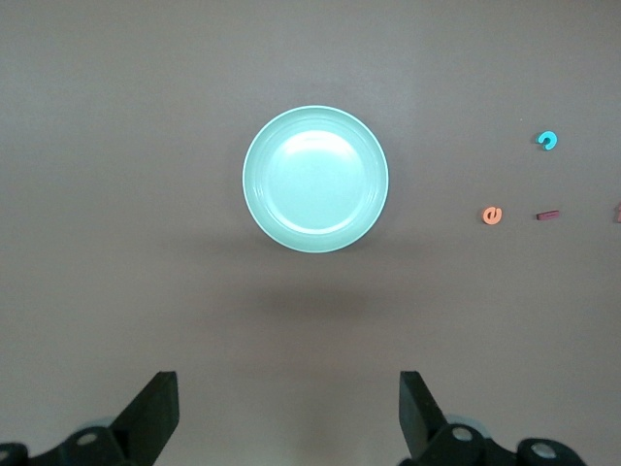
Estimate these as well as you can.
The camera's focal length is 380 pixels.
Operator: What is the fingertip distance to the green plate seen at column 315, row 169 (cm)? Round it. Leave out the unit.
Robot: 39
